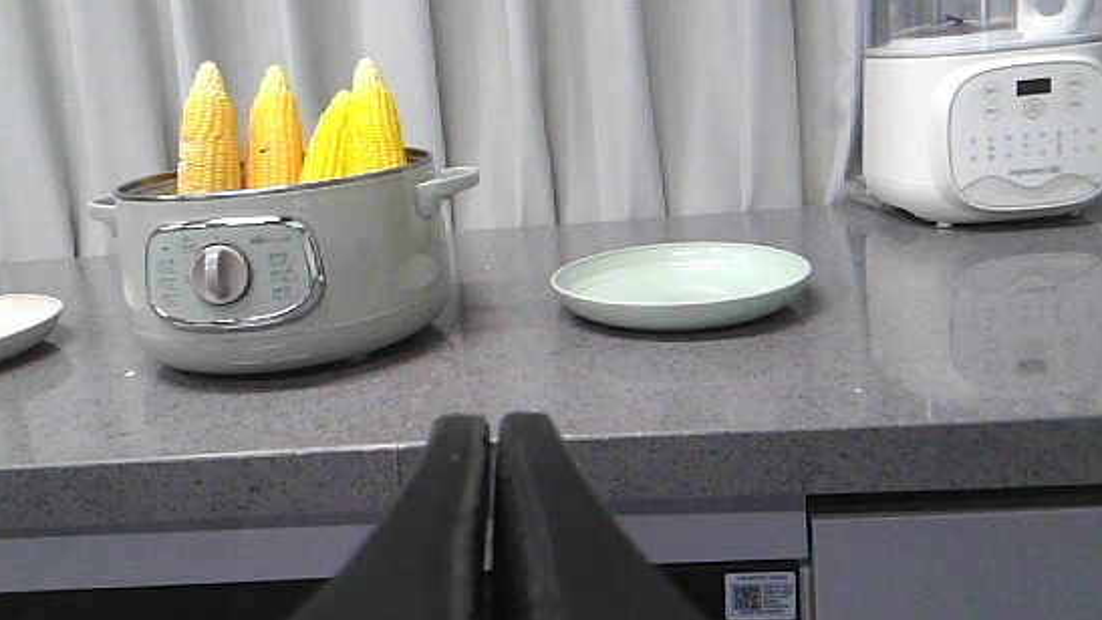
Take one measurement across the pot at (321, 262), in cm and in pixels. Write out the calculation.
True size ≈ 22.9 cm
Opposite edges: (124, 281), (447, 250)
Size in pixels = sqrt((447 - 124)^2 + (281 - 250)^2) = 324 px
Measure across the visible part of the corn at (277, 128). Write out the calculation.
True size ≈ 4.3 cm
Opposite edges: (251, 126), (303, 131)
Size in pixels = sqrt((303 - 251)^2 + (131 - 126)^2) = 52 px
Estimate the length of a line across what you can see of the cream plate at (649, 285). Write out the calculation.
True size ≈ 19.2 cm
Opposite edges: (555, 285), (802, 285)
Size in pixels = 802 - 555 = 247 px
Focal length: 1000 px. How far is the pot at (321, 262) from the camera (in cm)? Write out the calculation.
Distance = focal length * true size / size in pixels = 1000 * 22.9 / 324 = 70.7 cm
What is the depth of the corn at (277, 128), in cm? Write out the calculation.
Distance = focal length * true size / size in pixels = 1000 * 4.3 / 52 = 82.7 cm
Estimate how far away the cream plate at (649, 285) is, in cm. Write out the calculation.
Distance = focal length * true size / size in pixels = 1000 * 19.2 / 247 = 77.7 cm
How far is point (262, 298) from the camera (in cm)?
65.3
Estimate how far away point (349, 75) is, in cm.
117.7
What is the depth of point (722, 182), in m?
1.159
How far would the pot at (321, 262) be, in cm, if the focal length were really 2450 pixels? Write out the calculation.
Distance = focal length * true size / size in pixels = 2450 * 22.9 / 324 = 173.2 cm
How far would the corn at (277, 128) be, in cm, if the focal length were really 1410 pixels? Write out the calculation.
Distance = focal length * true size / size in pixels = 1410 * 4.3 / 52 = 116.6 cm
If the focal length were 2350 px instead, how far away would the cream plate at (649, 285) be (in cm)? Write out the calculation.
Distance = focal length * true size / size in pixels = 2350 * 19.2 / 247 = 182.7 cm
